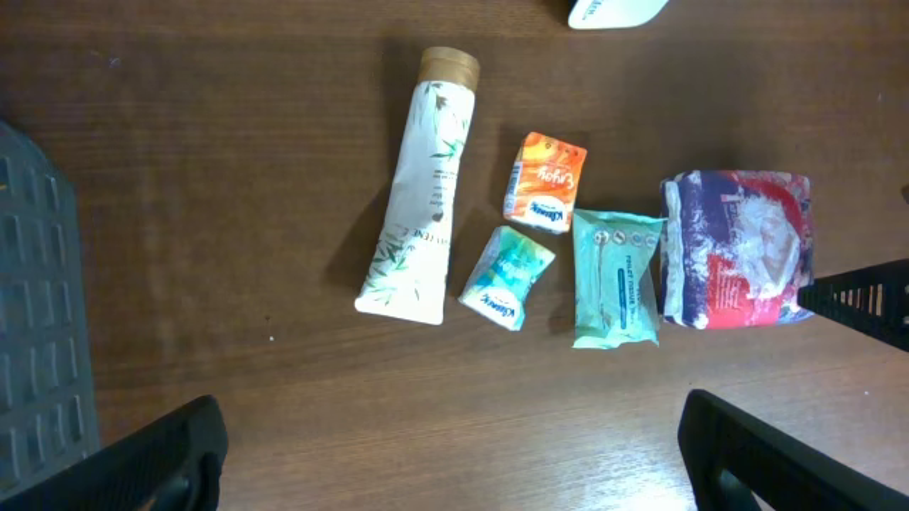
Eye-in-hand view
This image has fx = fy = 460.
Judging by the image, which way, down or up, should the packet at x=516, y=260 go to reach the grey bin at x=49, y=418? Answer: Down
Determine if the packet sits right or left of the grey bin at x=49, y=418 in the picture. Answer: Right
